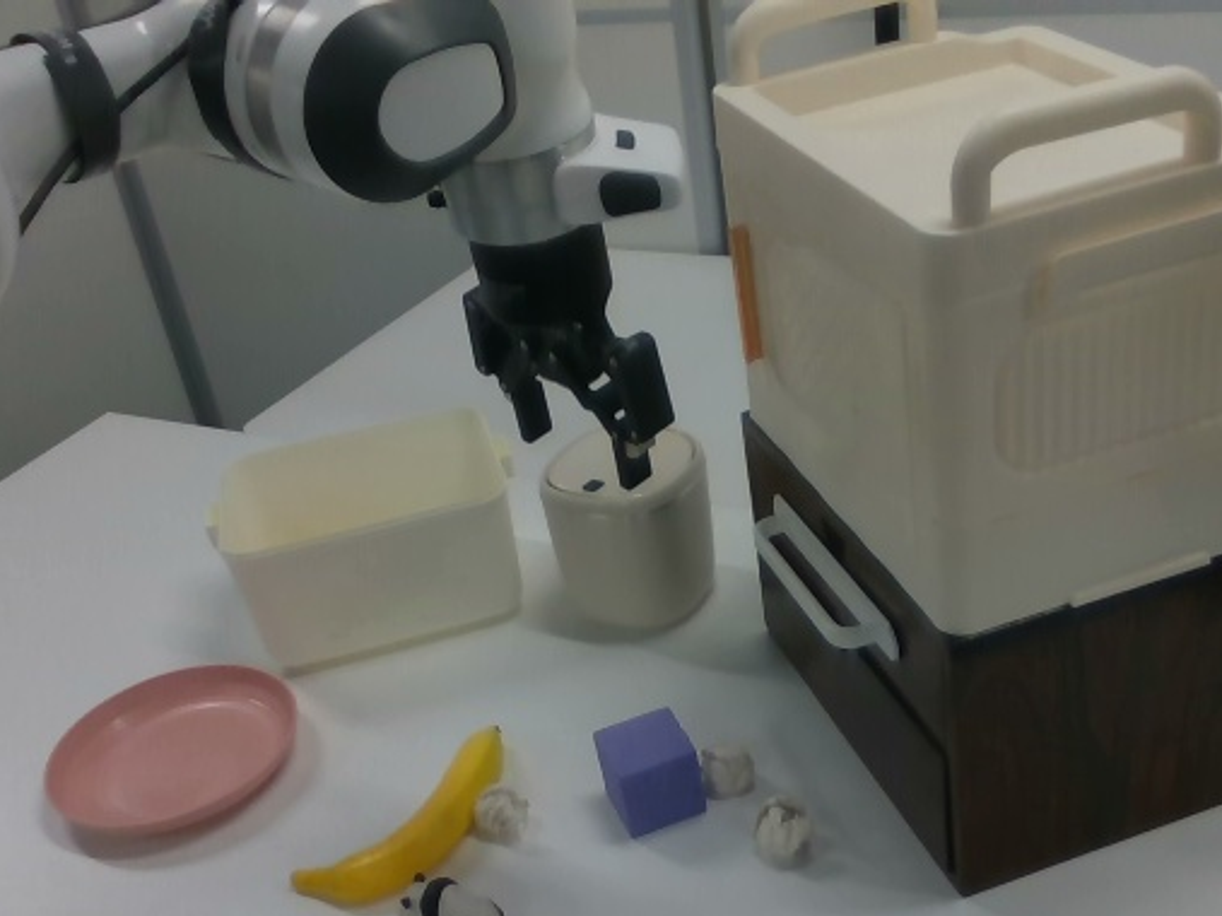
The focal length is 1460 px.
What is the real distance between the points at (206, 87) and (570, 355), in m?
0.241
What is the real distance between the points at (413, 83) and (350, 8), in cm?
4.1
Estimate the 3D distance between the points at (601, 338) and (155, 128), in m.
0.254
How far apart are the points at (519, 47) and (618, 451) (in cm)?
24.2
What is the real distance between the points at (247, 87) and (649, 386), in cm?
26.4
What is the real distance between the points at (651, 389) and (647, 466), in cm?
6.2
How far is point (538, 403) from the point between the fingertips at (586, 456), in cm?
4.9
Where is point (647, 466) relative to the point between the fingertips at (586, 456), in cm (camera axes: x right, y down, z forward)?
3.9, 0.9, -3.9
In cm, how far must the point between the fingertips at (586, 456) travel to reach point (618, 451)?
5.6
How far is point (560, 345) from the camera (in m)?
0.841
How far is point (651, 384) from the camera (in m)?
0.825
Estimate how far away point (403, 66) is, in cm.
64.8
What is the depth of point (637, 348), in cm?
81.2
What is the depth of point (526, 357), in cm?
86.4
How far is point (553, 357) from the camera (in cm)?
83.8
